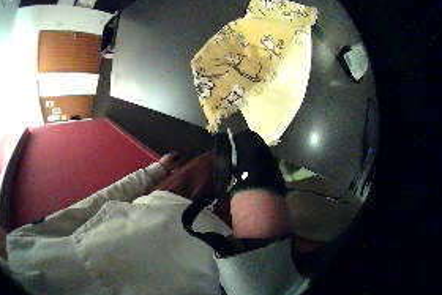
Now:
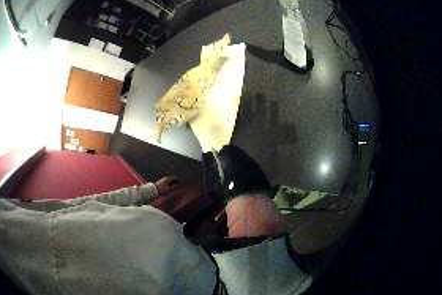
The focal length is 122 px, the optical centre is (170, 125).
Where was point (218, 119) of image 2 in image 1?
[281, 96]
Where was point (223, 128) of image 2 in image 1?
[285, 109]
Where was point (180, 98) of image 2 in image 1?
[234, 58]
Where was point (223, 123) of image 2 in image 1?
[286, 103]
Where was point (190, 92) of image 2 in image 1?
[247, 50]
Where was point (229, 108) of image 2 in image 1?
[296, 85]
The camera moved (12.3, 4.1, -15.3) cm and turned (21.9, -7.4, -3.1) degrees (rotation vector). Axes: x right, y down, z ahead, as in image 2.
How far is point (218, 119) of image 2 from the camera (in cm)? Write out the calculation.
Match in image 1: (281, 96)
Lens distortion: too large to triangulate
Estimated depth ≈ 32.3 cm
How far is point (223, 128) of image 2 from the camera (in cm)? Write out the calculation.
Match in image 1: (285, 109)
Lens distortion: too large to triangulate
Estimated depth ≈ 31.1 cm
